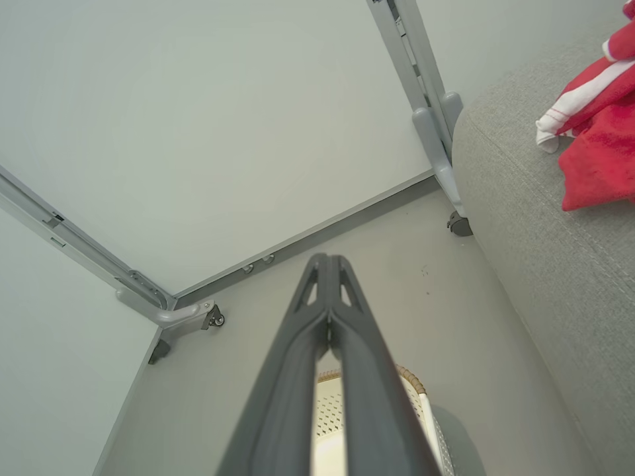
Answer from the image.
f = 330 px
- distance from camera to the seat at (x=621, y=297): 202 millimeters
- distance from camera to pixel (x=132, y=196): 868 millimeters
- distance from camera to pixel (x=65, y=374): 737 millimeters
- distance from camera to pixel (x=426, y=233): 778 millimeters
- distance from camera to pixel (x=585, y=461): 378 millimeters
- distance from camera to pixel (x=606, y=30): 335 millimeters
